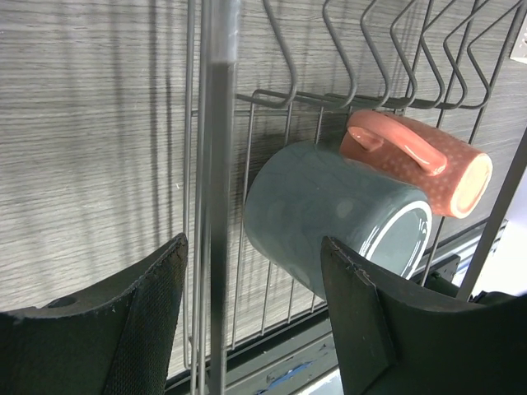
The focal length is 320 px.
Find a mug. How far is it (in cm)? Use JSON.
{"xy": [311, 193], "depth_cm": 18.1}
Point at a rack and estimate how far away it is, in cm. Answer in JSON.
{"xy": [453, 85], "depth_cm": 35.5}
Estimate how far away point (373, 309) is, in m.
0.081
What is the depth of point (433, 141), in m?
0.205
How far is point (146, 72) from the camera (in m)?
0.173
